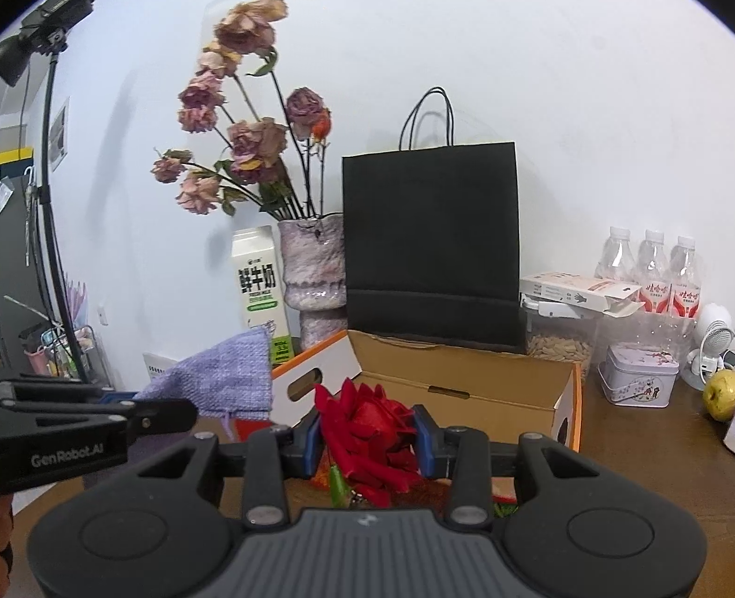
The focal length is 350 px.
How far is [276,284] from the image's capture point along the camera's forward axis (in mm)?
549

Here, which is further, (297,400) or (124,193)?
(124,193)

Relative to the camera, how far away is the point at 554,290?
1.293 feet

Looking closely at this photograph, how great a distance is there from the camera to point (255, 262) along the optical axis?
534 mm

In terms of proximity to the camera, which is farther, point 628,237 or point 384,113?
point 384,113

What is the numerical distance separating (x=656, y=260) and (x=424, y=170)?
0.373 m

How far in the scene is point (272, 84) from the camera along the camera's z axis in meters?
0.602

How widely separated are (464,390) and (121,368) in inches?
60.42

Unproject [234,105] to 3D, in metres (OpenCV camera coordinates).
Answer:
(-0.296, -0.440, 0.651)

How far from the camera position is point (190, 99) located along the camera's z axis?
1.216ft

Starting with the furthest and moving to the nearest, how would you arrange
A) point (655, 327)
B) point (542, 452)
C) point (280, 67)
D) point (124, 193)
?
point (124, 193) > point (280, 67) > point (655, 327) > point (542, 452)

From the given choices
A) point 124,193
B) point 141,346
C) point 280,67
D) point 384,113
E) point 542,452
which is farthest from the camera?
point 141,346

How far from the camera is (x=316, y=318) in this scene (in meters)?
0.563

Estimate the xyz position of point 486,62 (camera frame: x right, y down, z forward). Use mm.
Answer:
(186, -382, 437)

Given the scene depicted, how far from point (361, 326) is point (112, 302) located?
1.218 m

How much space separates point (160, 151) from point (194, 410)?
36.67 inches

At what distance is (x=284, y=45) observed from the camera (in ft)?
1.853

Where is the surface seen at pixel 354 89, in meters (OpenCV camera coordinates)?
(-0.023, -0.378, 0.542)

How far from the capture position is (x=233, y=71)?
423 millimetres

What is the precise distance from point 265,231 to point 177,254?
47.0 cm

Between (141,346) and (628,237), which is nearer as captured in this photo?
(628,237)

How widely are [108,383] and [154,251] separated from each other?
3.312ft

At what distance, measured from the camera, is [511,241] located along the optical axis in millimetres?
393
